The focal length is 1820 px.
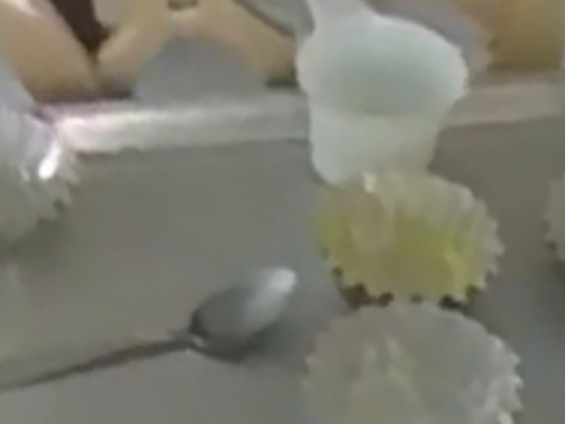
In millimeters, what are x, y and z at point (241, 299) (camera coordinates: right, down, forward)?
(-19, 41, 854)

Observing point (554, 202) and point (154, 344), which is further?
point (554, 202)

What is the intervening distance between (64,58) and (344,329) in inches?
11.48

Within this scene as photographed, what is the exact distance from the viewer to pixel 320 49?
39.67 inches

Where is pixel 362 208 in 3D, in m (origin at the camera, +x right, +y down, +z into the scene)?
(0.042, -0.002, 0.959)

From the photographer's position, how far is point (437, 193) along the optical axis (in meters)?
0.897

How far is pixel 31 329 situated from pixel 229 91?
18.5cm

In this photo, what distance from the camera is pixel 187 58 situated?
99.7 cm

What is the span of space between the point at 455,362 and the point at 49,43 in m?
0.339

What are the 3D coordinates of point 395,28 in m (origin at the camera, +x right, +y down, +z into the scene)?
(0.060, -0.098, 0.974)

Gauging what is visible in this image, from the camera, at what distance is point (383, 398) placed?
809 mm

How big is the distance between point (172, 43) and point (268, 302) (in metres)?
0.208

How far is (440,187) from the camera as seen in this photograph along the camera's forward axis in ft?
2.940

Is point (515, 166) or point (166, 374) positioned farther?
point (515, 166)

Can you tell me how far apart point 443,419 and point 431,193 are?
14.2 cm

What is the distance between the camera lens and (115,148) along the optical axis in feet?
3.165

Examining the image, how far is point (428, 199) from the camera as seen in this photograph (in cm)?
90.0

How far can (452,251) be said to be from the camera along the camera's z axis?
90.0 centimetres

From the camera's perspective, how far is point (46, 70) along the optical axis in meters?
1.018

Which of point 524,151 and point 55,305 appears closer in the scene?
point 55,305

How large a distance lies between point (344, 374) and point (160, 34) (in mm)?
274
